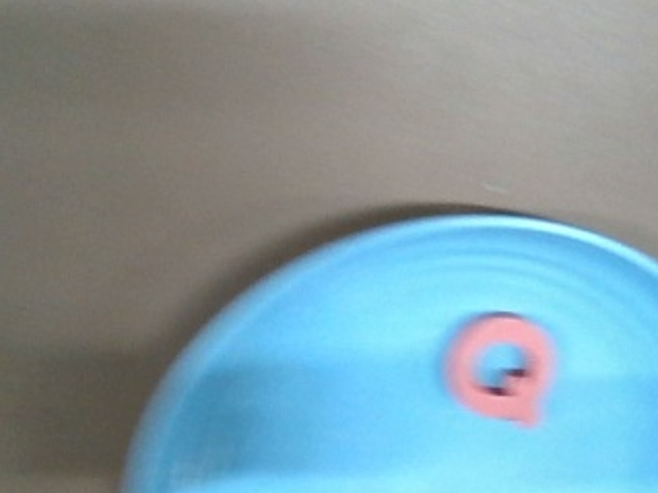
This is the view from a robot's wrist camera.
**What's the range from the camera to the blue plate @ (646, 461)? Report lengths in millimeters. Leave out the unit.**
245

**Tell me the distance between the blue plate @ (646, 461) and the point at (609, 341). Report lengths in millimeters. Leave out the unit.**
46

**Find the distance between the point at (351, 104) and the camera. Report lengths in millimeters. Leave out the unit.**
222

